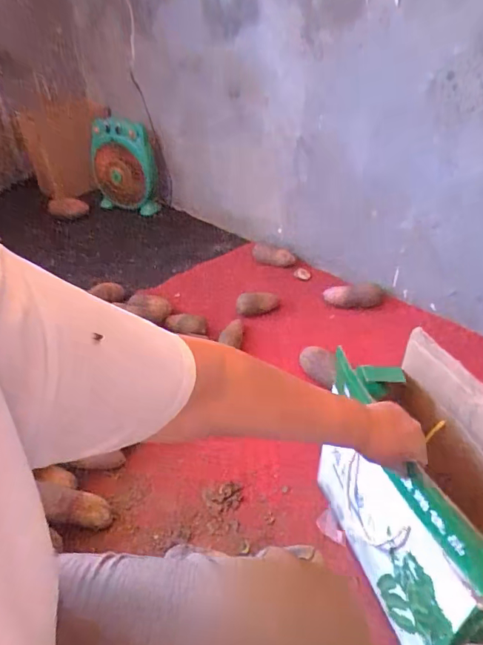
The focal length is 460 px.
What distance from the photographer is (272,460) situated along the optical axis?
933 millimetres

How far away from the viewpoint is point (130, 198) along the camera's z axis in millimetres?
1654

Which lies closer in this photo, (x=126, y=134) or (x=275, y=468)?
(x=275, y=468)

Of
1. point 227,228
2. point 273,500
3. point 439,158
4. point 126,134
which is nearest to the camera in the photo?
point 273,500

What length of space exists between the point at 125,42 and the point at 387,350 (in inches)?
45.47

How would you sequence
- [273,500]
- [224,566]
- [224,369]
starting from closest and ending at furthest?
[224,566]
[224,369]
[273,500]

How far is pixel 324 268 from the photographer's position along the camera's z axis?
4.894 feet

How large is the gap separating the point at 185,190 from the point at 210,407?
135.0 cm

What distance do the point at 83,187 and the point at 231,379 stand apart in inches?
58.91

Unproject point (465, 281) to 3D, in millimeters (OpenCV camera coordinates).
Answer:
(584, -107, 1199)

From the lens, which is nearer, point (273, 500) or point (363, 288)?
point (273, 500)

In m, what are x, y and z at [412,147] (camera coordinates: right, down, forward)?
(0.380, -0.390, 1.024)

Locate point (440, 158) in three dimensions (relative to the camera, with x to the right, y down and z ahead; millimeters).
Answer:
(434, -358, 1004)

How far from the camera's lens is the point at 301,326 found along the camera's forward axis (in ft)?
4.35

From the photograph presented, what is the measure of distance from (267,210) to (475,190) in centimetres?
66.5

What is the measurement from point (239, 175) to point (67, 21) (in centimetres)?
68.8

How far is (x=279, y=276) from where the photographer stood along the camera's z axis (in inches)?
56.31

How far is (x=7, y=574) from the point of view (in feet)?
0.76

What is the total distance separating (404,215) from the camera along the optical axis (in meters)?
1.20

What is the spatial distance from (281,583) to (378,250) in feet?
3.67

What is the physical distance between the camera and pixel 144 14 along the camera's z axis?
4.064 feet

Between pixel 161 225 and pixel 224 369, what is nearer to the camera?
pixel 224 369

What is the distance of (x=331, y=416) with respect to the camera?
467 millimetres
